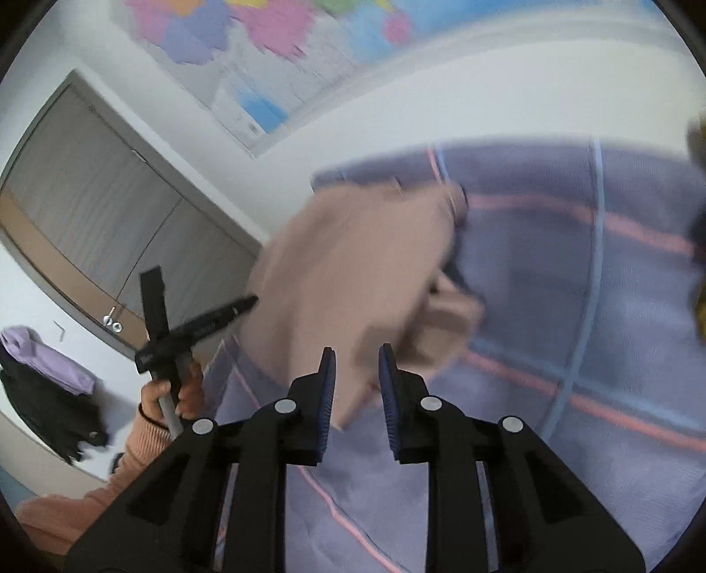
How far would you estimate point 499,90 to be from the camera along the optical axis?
0.15 meters

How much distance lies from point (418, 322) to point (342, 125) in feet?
0.94

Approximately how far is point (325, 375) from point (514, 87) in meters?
0.24

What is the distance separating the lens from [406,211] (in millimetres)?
223

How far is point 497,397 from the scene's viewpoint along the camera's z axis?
0.449 feet

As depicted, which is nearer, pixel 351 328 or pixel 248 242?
pixel 351 328

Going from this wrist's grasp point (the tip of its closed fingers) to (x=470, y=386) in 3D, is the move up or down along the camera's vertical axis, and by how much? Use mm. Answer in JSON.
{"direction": "down", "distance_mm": 26}

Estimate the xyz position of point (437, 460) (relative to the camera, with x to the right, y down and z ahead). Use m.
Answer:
(0.020, 0.042, 0.054)

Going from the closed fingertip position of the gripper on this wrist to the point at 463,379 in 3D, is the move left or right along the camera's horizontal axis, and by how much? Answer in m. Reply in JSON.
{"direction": "right", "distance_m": 0.068}

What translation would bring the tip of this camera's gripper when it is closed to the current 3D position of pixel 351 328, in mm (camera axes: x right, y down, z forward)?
(-3, -8, 55)

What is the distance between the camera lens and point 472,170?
0.768 feet

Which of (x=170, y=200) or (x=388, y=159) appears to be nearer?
(x=388, y=159)

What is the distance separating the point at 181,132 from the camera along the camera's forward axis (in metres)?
0.68

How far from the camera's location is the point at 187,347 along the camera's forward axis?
0.812 ft

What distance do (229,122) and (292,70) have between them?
30.5 cm

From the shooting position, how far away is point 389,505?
13.2 cm

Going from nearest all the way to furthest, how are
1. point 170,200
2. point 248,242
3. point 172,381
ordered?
point 172,381, point 170,200, point 248,242

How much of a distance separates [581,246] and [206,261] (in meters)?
1.45

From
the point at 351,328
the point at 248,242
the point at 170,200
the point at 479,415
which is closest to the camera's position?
the point at 479,415

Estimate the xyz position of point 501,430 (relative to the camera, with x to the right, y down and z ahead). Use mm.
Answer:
(41, 41, 61)

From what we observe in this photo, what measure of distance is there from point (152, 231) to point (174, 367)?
1.16 meters

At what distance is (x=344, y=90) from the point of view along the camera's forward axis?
0.26m

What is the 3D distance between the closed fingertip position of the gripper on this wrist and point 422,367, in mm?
55

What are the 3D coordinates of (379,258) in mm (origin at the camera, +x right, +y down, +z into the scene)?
(19, -22, 208)

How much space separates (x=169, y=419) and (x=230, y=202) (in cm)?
122.2

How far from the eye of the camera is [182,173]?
3.493 feet
